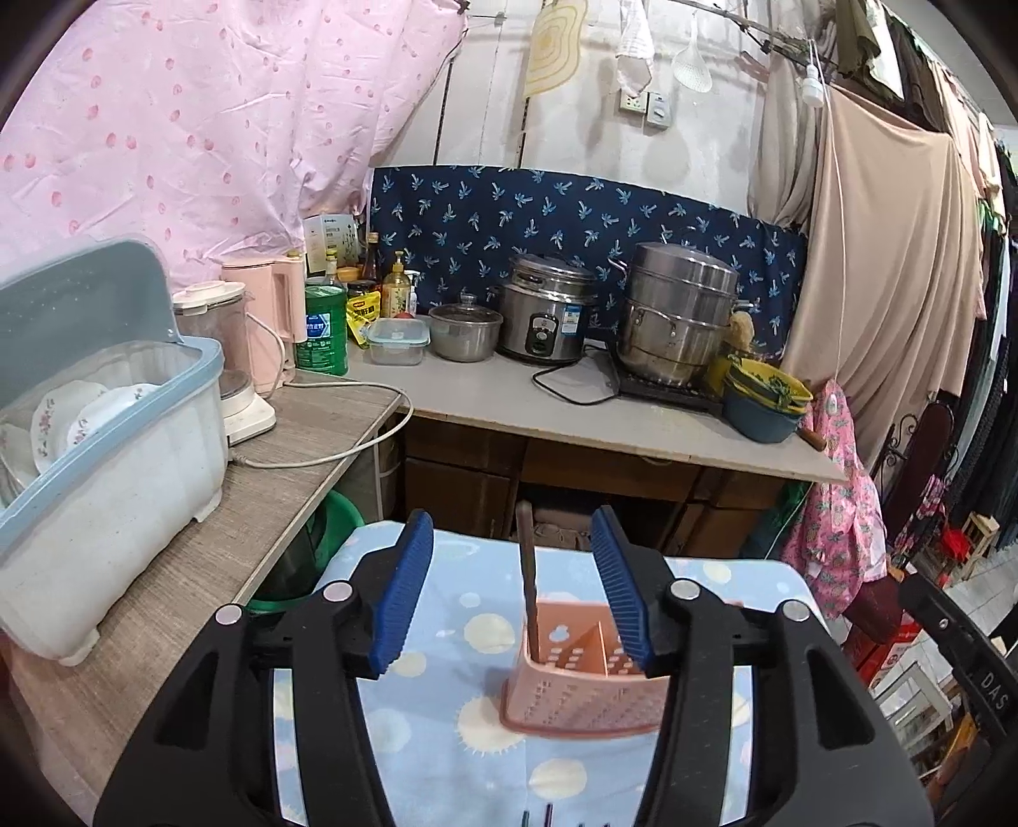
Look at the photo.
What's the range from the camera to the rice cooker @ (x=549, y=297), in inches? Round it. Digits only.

36

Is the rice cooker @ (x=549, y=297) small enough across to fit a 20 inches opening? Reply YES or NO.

YES

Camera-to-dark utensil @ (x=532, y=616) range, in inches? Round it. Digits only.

10

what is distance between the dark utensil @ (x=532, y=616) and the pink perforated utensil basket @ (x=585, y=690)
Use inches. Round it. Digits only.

3

